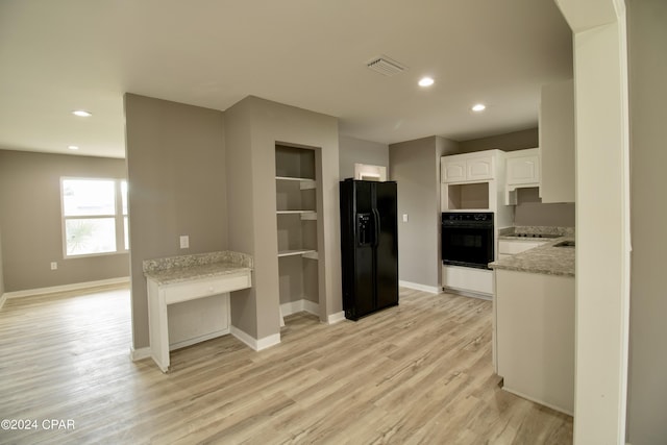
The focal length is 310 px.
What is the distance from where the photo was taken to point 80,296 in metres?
5.31

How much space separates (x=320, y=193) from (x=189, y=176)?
145cm

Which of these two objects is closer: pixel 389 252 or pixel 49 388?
pixel 49 388

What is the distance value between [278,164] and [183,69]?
1.61 meters

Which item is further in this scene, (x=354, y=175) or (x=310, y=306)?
(x=354, y=175)

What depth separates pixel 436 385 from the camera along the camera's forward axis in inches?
94.8

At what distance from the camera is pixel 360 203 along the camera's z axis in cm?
382

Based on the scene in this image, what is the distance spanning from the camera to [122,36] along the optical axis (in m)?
2.00

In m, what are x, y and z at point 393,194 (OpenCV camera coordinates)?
(0.83, -0.39, 4.24)

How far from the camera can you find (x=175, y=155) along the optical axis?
125 inches

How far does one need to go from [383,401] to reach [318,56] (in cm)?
260

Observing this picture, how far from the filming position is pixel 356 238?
149 inches

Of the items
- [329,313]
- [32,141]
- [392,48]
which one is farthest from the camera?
[32,141]

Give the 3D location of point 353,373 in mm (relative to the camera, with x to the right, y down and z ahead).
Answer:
(172, 1280, 2607)

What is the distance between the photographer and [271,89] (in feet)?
9.54

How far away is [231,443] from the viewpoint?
1856 mm

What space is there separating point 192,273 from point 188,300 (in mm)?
340

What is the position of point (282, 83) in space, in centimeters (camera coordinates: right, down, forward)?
(-46, -126, 280)

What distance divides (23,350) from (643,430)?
514cm

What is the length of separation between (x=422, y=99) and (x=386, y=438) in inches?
121

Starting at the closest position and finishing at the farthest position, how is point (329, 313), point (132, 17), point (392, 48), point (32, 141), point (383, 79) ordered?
point (132, 17)
point (392, 48)
point (383, 79)
point (329, 313)
point (32, 141)

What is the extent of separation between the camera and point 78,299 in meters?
5.12

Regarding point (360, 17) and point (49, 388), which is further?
point (49, 388)
